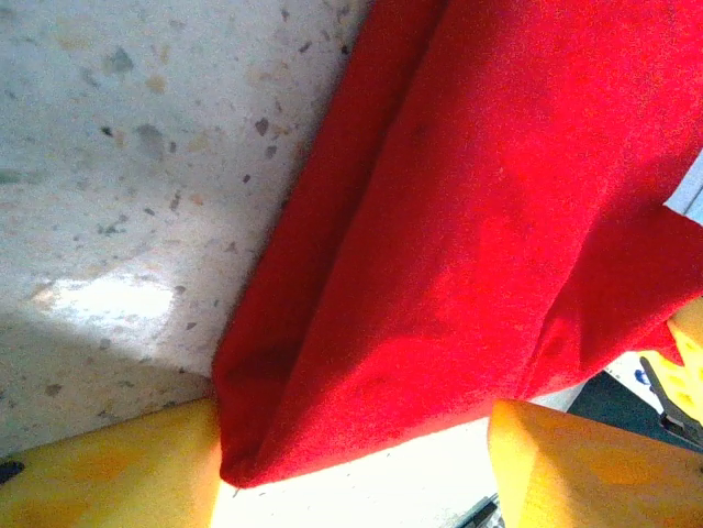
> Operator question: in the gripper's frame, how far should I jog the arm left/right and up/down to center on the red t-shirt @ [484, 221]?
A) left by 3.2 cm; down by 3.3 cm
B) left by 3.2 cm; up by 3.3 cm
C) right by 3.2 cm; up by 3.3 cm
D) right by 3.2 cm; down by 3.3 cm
C
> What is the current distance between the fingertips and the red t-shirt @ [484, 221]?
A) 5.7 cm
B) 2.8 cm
A
